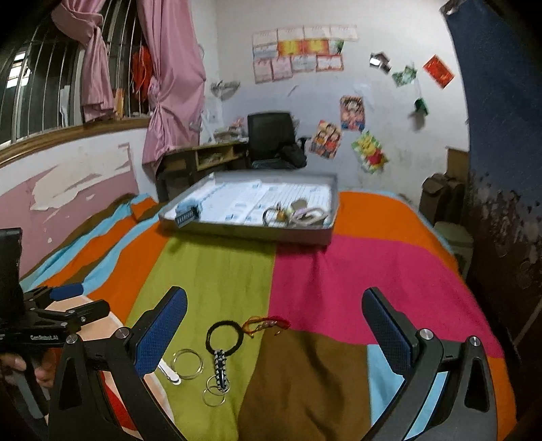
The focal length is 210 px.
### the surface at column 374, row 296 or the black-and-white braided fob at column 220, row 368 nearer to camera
The nearer one is the surface at column 374, row 296.

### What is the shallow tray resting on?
The striped table covering

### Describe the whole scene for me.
A table with a colourful striped covering has several small loops and bands on it, with a shallow tray holding more items at its far end. Two black gripper fingers reach in from the bottom of the view. Behind the table there are pink curtains by a window, a desk with a black chair, and papers and colourful pictures on a pale wall.

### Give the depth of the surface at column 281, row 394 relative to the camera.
176 mm from the camera.

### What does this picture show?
A gripper is held over a brightly striped table with small loops and a tray on it, in a room with pink curtains and pictures on the wall.

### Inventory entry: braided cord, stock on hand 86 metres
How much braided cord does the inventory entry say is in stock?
The entry lists 86 metres of braided cord in stock.

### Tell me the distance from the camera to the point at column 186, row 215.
It's 346 mm away.

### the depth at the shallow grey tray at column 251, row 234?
331 mm or so.

